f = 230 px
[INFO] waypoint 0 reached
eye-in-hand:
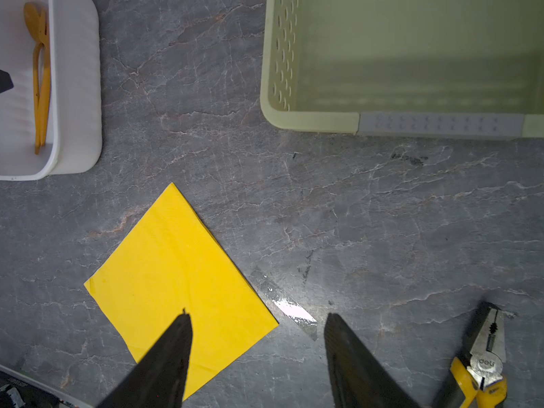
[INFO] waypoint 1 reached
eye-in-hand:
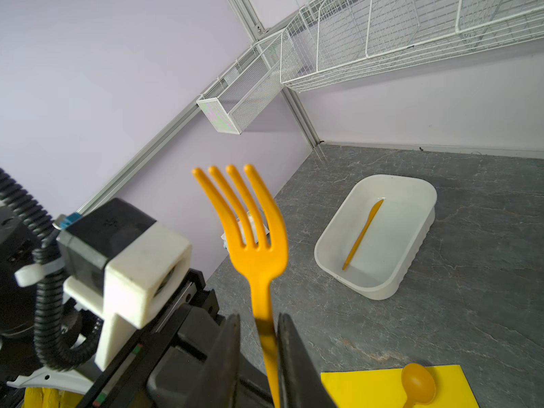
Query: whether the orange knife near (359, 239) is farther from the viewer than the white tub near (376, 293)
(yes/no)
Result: yes
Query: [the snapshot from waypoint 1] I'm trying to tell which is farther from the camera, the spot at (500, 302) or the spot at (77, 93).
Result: Of the two, the spot at (500, 302) and the spot at (77, 93), the farther is the spot at (77, 93).
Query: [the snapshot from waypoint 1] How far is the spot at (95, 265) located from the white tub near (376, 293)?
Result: Taking depth into account, the spot at (95, 265) and the white tub near (376, 293) are 41.6 cm apart.
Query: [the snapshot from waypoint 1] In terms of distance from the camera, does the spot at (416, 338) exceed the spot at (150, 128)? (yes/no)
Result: no
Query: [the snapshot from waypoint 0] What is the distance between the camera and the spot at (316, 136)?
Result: The range from the camera to the spot at (316, 136) is 23.0 cm.
